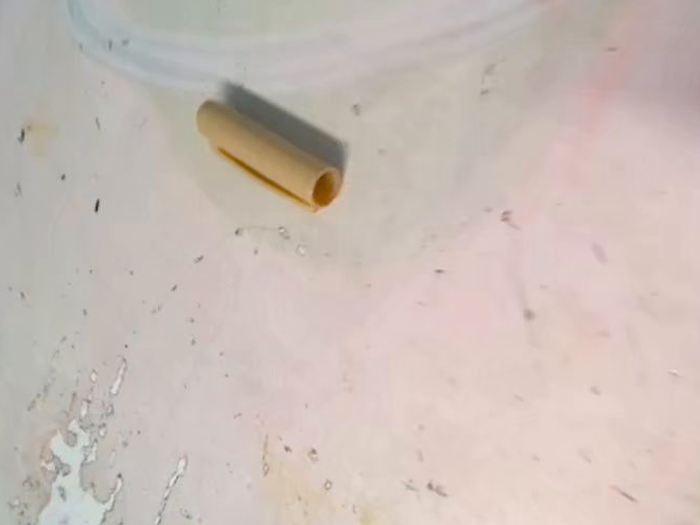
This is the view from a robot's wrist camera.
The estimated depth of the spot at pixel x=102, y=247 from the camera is 31.4 cm.
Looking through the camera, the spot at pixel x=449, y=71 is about 20.6 cm away.
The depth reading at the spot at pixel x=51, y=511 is 34.9 cm.
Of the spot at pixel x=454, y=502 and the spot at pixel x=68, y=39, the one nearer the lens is the spot at pixel x=454, y=502.
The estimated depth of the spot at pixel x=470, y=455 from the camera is 21.0 cm.
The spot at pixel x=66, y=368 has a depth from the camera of 33.5 cm.
